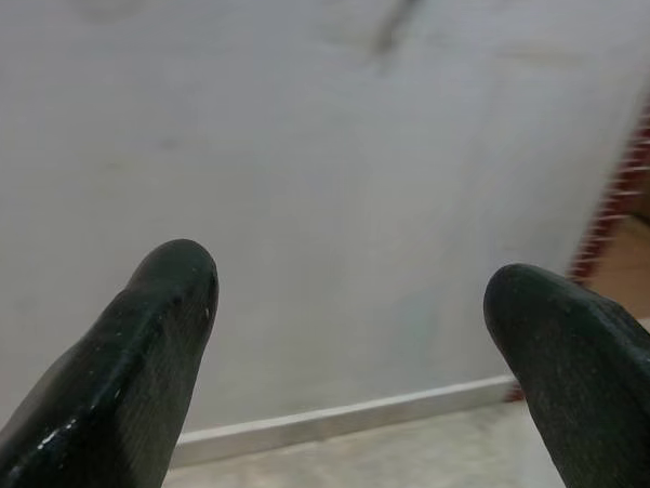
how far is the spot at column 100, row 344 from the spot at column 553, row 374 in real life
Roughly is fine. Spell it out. Seven centimetres
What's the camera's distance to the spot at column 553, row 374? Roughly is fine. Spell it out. Eight centimetres
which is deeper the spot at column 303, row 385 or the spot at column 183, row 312 The spot at column 303, row 385
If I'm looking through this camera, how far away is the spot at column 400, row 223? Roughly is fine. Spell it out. Seventy-five centimetres
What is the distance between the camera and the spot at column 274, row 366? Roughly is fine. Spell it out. Eighty-two centimetres
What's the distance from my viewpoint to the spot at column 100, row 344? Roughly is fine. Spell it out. Six centimetres
